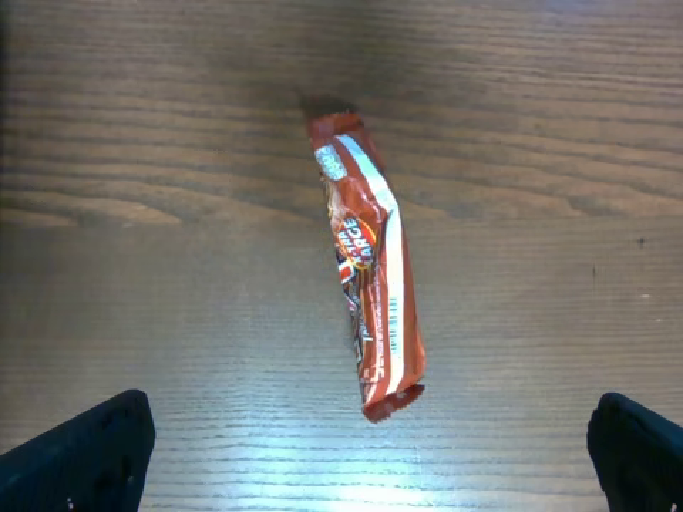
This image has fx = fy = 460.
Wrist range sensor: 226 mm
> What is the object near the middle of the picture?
It is a snack bar in a shiny wrapper.
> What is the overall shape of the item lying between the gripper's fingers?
Long and narrow
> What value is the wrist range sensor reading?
The wrist range sensor reads 226 mm.
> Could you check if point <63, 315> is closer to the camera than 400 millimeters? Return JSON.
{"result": true}
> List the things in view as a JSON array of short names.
["wrapped snack bar", "wooden surface", "left gripper finger", "right gripper finger"]
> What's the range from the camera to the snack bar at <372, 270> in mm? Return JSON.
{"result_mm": 254}
